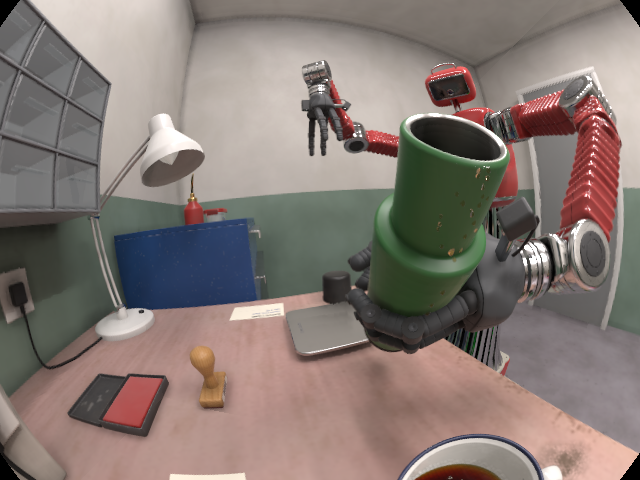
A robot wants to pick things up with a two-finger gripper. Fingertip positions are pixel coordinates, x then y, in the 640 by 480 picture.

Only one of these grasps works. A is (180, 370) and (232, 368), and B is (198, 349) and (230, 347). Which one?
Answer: A

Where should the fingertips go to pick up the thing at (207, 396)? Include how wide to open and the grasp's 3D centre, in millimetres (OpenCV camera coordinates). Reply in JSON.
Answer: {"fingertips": [[187, 368], [226, 366]], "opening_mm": 52, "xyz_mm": [-138, 155, 229]}

